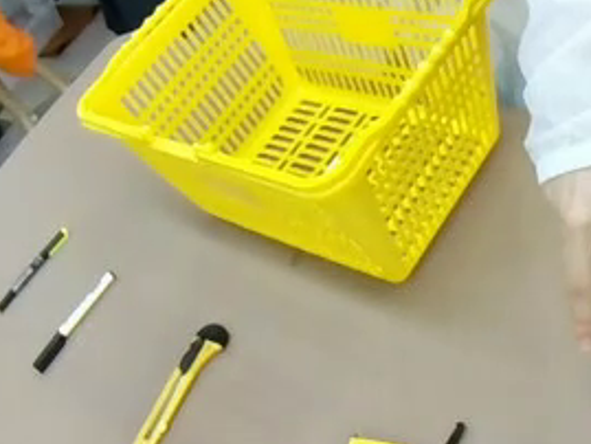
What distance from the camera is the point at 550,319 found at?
61.4 centimetres

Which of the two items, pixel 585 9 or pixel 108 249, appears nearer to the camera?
pixel 585 9

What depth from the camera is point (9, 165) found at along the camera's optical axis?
114.8 centimetres

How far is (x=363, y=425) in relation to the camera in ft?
2.088

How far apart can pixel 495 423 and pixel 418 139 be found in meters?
0.227

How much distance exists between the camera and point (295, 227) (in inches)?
27.50

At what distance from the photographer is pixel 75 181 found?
1.037 metres

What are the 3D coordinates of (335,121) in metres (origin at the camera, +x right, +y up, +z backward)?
(0.041, 0.108, -0.865)

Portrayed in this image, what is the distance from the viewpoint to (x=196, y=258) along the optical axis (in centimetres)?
84.3

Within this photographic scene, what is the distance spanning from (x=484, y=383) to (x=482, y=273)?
4.14 inches

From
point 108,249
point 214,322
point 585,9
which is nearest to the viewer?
point 585,9

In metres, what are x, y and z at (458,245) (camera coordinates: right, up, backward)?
(0.144, -0.020, -0.700)

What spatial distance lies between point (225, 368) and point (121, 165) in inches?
14.76

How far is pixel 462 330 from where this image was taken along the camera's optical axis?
64.6 cm

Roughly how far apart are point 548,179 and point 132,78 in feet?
1.495

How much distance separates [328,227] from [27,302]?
1.535 feet

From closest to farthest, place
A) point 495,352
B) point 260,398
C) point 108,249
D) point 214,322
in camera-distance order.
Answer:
1. point 495,352
2. point 260,398
3. point 214,322
4. point 108,249

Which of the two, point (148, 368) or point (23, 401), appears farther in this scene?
point (23, 401)

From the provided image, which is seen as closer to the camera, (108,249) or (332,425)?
(332,425)

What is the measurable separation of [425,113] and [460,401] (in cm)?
22.7

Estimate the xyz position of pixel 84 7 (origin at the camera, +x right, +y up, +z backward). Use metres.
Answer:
(-0.956, 0.937, -3.393)

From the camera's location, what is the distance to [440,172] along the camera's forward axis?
659 millimetres

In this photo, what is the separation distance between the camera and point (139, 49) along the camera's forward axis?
0.787 m
